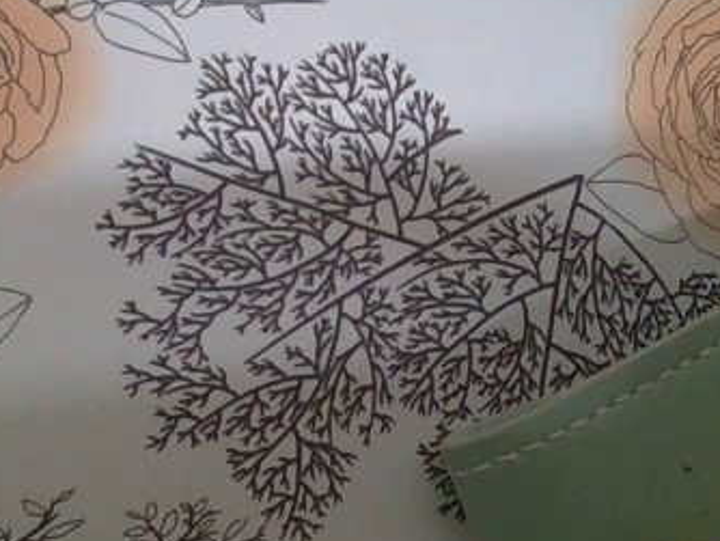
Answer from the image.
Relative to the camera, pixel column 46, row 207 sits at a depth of 9.5cm.
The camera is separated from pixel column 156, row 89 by 9.9cm.
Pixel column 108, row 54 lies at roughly 9.8cm from the camera.
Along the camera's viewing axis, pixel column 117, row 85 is 9.8cm out.
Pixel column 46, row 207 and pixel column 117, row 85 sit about 1.7cm from each other.
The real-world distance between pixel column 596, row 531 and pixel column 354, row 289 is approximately 3.9cm.
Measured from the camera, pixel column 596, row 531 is 9.9cm away.
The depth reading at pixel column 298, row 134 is 10.4cm.
